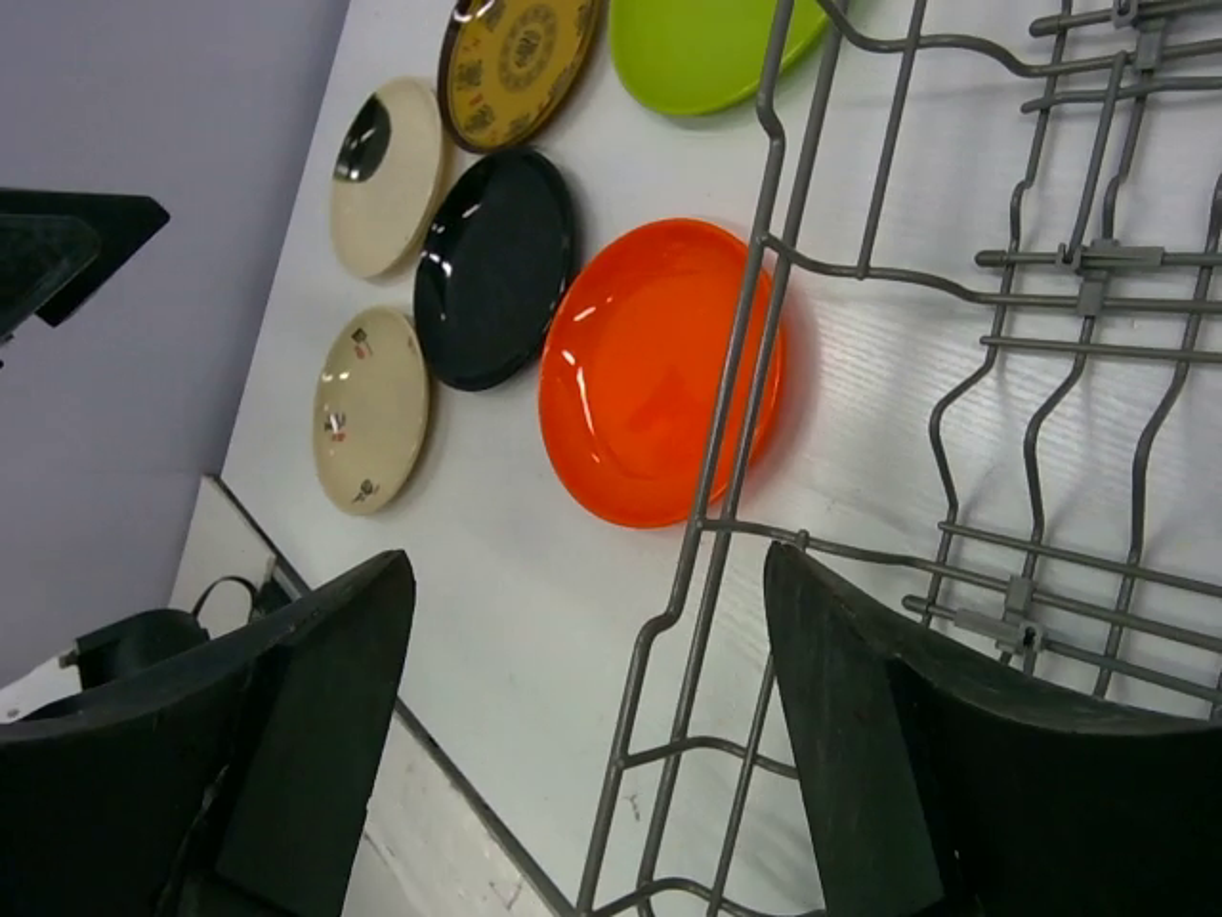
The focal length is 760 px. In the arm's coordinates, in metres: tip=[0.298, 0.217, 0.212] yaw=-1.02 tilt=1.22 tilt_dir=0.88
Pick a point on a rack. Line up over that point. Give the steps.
Rack: at (1100, 258)
Where the gripper would land: (927, 590)
Error right in the picture ≈ 0.072 m
Error up in the picture ≈ 0.106 m
Picture right, in the arm's axes = (cos(yaw), sin(yaw)) = (cos(-1.02), sin(-1.02)) = (0.523, -0.852)
Picture up, in the arm's axes = (-sin(yaw), cos(yaw)) = (0.852, 0.523)
Move = error right × picture right + error up × picture up = 0.072 × (0.523, -0.852) + 0.106 × (0.852, 0.523) = (0.128, -0.006) m
New position = tip + move = (0.298, 0.217) + (0.128, -0.006) = (0.426, 0.211) m
Distance to move = √(0.128² + (-0.006)²) = 0.128 m
Lined up before moving (within 0.02 m)? 0.128 ≥ 0.02, so no
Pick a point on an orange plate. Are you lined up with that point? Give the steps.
Orange plate: at (634, 354)
Where the gripper would land: (927, 590)
Error right in the picture ≈ -0.133 m
Error up in the picture ≈ 0.126 m
Picture right, in the arm's axes = (cos(yaw), sin(yaw)) = (cos(-1.02), sin(-1.02)) = (0.523, -0.852)
Picture up, in the arm's axes = (-sin(yaw), cos(yaw)) = (0.852, 0.523)
Move = error right × picture right + error up × picture up = -0.133 × (0.523, -0.852) + 0.126 × (0.852, 0.523) = (0.038, 0.179) m
New position = tip + move = (0.298, 0.217) + (0.038, 0.179) = (0.336, 0.396) m
Distance to move = √(0.038² + 0.179²) = 0.183 m
Lined up (within 0.02 m)? 0.183 ≥ 0.02, so no
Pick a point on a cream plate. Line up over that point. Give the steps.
Cream plate: at (371, 400)
Where the gripper would land: (927, 590)
Error right in the picture ≈ -0.384 m
Error up in the picture ≈ 0.157 m
Picture right, in the arm's axes = (cos(yaw), sin(yaw)) = (cos(-1.02), sin(-1.02)) = (0.523, -0.852)
Picture up, in the arm's axes = (-sin(yaw), cos(yaw)) = (0.852, 0.523)
Move = error right × picture right + error up × picture up = -0.384 × (0.523, -0.852) + 0.157 × (0.852, 0.523) = (-0.067, 0.409) m
New position = tip + move = (0.298, 0.217) + (-0.067, 0.409) = (0.231, 0.626) m
Distance to move = √((-0.067)² + 0.409²) = 0.414 m
Lined up before moving (within 0.02 m)? 0.414 ≥ 0.02, so no
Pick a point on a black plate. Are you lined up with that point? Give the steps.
Black plate: at (499, 258)
Where the gripper would land: (927, 590)
Error right in the picture ≈ -0.234 m
Error up in the picture ≈ 0.214 m
Picture right, in the arm's axes = (cos(yaw), sin(yaw)) = (cos(-1.02), sin(-1.02)) = (0.523, -0.852)
Picture up, in the arm's axes = (-sin(yaw), cos(yaw)) = (0.852, 0.523)
Move = error right × picture right + error up × picture up = -0.234 × (0.523, -0.852) + 0.214 × (0.852, 0.523) = (0.060, 0.311) m
New position = tip + move = (0.298, 0.217) + (0.060, 0.311) = (0.358, 0.528) m
Distance to move = √(0.060² + 0.311²) = 0.317 m
Lined up (within 0.02 m)? 0.317 ≥ 0.02, so no
